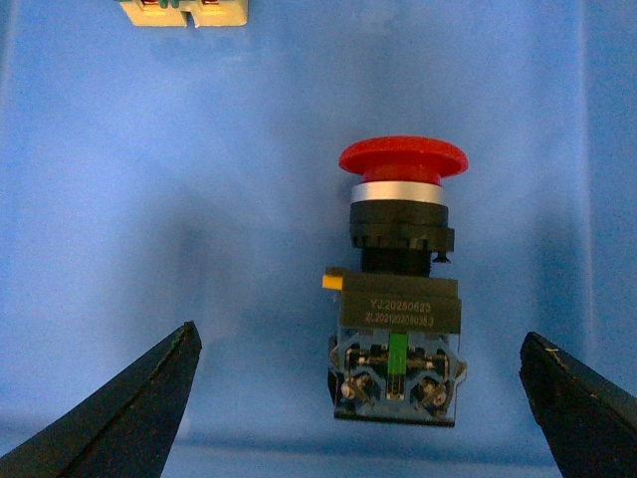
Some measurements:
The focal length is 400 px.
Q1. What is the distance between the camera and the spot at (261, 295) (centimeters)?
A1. Roughly 13.4 cm.

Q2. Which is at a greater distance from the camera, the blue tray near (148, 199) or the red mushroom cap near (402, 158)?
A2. The blue tray is the more distant one.

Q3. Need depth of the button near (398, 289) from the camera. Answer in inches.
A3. It's about 4.0 in away.

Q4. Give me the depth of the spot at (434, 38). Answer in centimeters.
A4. Looks like 15.0 cm.

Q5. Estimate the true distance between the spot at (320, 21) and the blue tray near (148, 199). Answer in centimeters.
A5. Straight line: 9.3 cm.

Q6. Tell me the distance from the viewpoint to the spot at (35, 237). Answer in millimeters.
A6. 137 mm.

